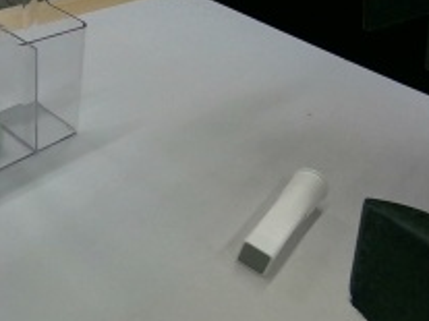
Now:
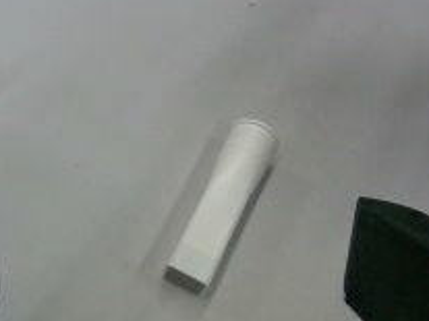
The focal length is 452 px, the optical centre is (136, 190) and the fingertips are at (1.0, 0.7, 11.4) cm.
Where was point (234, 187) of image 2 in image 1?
[294, 206]
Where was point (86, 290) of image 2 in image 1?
[179, 257]
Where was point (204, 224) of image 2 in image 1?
[270, 222]
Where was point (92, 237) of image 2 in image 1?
[185, 226]
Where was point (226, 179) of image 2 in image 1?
[288, 201]
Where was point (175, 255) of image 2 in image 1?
[249, 237]
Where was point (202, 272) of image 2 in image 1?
[268, 249]
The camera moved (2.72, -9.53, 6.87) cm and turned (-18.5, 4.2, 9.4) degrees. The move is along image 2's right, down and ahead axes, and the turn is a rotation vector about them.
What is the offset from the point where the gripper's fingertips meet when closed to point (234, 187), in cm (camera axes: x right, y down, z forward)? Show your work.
In image 1: (294, 206)
Lens distortion: small
Corrected for the turn = (294, 206) rotated by (18.5, -4.2, -9.4) degrees = (253, 34)
Shift in y = 34 - 187 = -153 px
Pixels from centre = 34 - 190 = -156 px
Depth = (focal length * move down - pixels from centre * move ahead) / shift = (452 * (-9.53) - (-156) * 6.87) / (-153) = (-4307.56 - (-1071.72)) / (-153) = -3235.84 / (-153) = 21.1 cm
Right of the camera = (x - centre x) * depth / focal length = (234 - 136) * 21.1 / 452 = 4.6 cm
Down from the camera = (y - centre y) * depth / focal length = (187 - 190) * 21.1 / 452 = -0.1 cm
Offset = (right, down, depth) - fingertips = (4.6, -0.1, 21.1) - (1.0, 0.7, 11.4) = (3.6, -0.8, 9.7) cm
Between the fingers? no
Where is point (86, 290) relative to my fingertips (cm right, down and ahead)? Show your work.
In image 1: (179, 257)
Lens distortion: small
Corrected for the turn = (179, 257) rotated by (18.5, -4.2, -9.4) degrees = (144, 105)
Shift in y = 105 - 290 = -185 px
Pixels from centre = 105 - 190 = -85 px
Depth = (focal length * move down - pixels from centre * move ahead) / shift = (452 * (-9.53) - (-85) * 6.87) / (-185) = (-4307.56 - (-583.95)) / (-185) = -3723.61 / (-185) = 20.1 cm
Right of the camera = (x - centre x) * depth / focal length = (86 - 136) * 20.1 / 452 = -2.2 cm
Down from the camera = (y - centre y) * depth / focal length = (290 - 190) * 20.1 / 452 = 4.4 cm
Offset = (right, down, depth) - fingertips = (-2.2, 4.4, 20.1) - (1.0, 0.7, 11.4) = (-3.2, 3.7, 8.7) cm
Between the fingers? no
